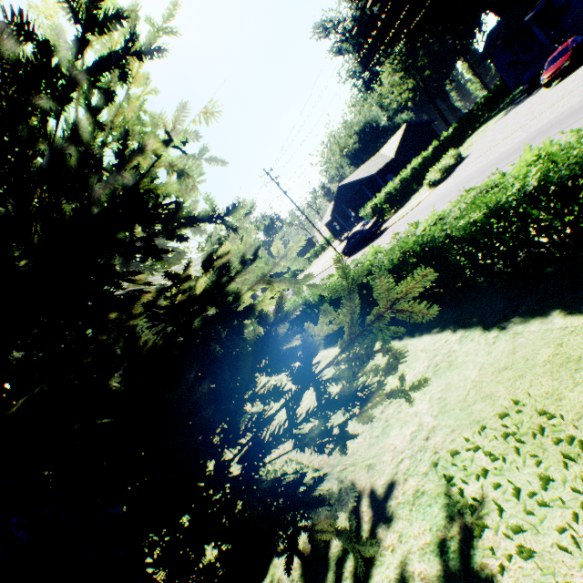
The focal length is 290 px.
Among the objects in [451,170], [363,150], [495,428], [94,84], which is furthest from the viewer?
[363,150]

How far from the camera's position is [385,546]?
3336mm

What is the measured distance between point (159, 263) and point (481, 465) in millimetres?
4423

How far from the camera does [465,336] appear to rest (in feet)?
17.4

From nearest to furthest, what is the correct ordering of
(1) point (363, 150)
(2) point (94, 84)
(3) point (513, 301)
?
(2) point (94, 84) → (3) point (513, 301) → (1) point (363, 150)

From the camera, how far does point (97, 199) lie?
303 centimetres

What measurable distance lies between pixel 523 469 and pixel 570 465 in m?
0.40

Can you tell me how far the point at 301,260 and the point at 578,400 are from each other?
4265 mm

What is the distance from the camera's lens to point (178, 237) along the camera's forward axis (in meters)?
3.33

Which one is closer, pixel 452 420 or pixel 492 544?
pixel 492 544

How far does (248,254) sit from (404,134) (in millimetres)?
42822

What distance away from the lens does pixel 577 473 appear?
8.56ft

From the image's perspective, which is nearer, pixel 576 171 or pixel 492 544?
pixel 492 544

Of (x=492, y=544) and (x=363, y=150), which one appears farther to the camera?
(x=363, y=150)

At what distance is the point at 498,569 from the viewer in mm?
2439

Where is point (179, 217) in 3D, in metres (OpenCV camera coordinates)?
(-1.18, -0.79, 3.09)

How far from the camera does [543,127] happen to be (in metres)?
13.0

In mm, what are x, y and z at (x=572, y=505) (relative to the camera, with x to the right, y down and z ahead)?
(2380, 1809, 2469)

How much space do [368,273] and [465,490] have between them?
18.4 feet

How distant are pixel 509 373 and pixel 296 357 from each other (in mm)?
3308

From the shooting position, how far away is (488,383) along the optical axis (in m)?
4.11

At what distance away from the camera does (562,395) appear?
10.6ft

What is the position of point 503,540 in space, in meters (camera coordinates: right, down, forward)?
(1.90, 2.23, 2.61)
